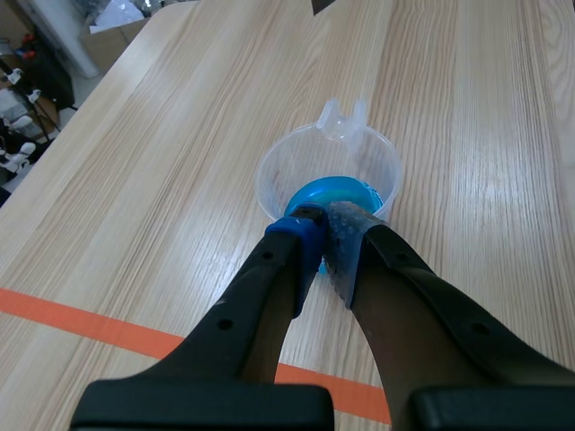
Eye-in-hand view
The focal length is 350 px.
depth order the point at (101, 47) vs the point at (338, 157) - farther: The point at (101, 47)
depth order the point at (489, 216) vs the point at (513, 44) - farther: The point at (513, 44)
depth order the point at (32, 74) vs the point at (266, 399) - farther: The point at (32, 74)
the point at (57, 337) depth estimate: 296 millimeters
